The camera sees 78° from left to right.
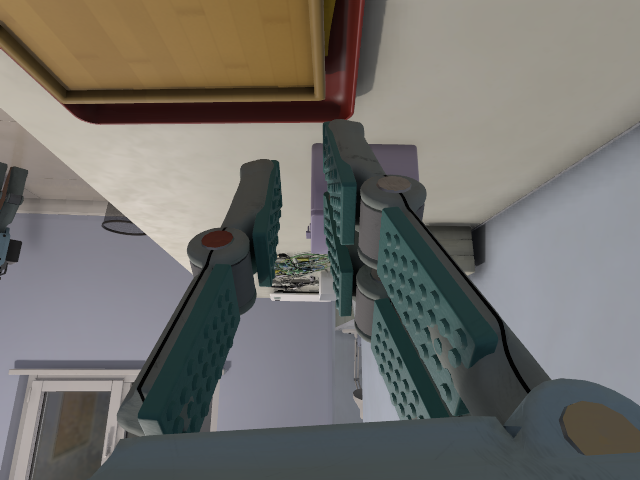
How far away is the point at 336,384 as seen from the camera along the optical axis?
7.508 ft

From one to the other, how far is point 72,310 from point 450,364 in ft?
9.285

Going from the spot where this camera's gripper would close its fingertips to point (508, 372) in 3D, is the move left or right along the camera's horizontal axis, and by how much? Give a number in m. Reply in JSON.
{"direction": "right", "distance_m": 0.031}

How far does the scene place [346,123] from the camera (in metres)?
0.125

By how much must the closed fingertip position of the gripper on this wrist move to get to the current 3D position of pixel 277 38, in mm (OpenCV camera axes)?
(-20, -109, 107)

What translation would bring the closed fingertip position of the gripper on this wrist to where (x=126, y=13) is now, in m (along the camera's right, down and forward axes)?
(-0.102, -0.115, 0.090)

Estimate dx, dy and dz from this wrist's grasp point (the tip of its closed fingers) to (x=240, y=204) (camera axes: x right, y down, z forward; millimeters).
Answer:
(-17, 1, -18)

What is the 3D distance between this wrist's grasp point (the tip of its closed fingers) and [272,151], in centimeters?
29.1

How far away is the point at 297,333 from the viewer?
8.177 feet

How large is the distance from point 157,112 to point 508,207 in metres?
0.466

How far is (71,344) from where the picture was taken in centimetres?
235.4

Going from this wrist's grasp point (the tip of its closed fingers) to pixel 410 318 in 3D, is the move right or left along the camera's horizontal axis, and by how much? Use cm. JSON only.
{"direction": "right", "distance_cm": 2.3}

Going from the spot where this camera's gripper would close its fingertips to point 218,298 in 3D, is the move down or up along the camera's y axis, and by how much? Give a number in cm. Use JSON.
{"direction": "down", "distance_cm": 2.4}

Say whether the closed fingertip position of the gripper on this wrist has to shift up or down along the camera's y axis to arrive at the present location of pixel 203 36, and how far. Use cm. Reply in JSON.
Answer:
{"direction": "up", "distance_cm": 11.0}

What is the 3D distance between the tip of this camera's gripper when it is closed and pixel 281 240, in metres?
0.604

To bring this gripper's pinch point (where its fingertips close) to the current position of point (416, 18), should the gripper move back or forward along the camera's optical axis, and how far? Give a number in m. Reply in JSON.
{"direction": "forward", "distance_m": 0.114}

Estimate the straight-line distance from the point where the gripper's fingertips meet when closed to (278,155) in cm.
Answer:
29.8

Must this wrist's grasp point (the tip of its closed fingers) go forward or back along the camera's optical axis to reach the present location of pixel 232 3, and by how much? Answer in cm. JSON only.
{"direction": "forward", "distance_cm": 8.3}

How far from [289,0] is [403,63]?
0.104 m

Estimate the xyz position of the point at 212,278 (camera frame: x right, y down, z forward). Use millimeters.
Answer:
(-23, 8, 85)
